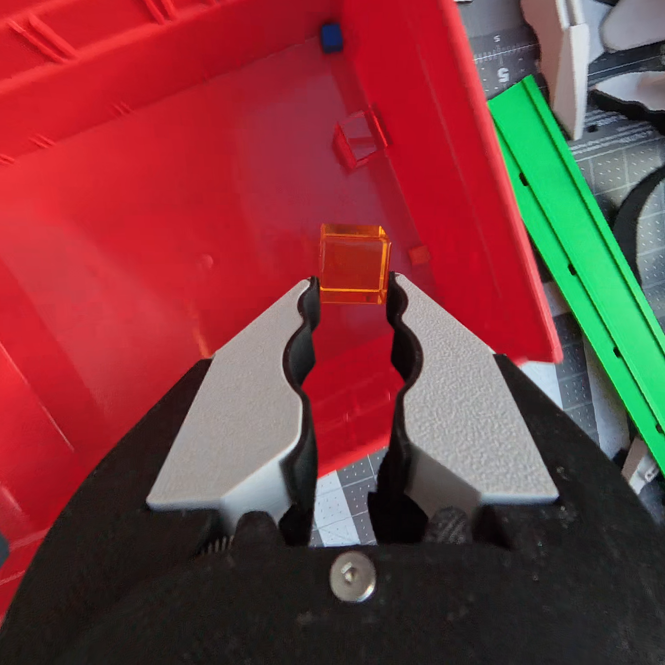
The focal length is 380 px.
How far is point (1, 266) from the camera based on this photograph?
0.232m

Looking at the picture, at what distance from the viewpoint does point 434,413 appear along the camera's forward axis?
0.257ft

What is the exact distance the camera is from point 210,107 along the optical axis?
8.59 inches

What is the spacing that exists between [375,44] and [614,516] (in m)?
0.214

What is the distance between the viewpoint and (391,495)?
270 millimetres

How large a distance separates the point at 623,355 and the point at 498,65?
0.701 ft

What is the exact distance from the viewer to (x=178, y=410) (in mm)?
83

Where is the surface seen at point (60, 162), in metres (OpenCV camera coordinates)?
(-0.152, -0.097, 0.221)

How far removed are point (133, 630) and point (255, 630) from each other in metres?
0.015

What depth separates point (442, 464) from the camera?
0.224ft

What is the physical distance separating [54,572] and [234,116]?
22.9cm

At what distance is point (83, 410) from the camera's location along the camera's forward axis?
10.06 inches

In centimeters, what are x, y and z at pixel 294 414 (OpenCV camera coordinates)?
(-0.7, 1.7, 8.0)

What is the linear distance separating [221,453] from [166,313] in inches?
7.59

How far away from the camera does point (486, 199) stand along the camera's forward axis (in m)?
0.155

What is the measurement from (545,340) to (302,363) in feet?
0.384

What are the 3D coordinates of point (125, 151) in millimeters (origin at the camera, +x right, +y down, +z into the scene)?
(-118, -105, 221)

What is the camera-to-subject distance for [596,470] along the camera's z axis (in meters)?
0.066
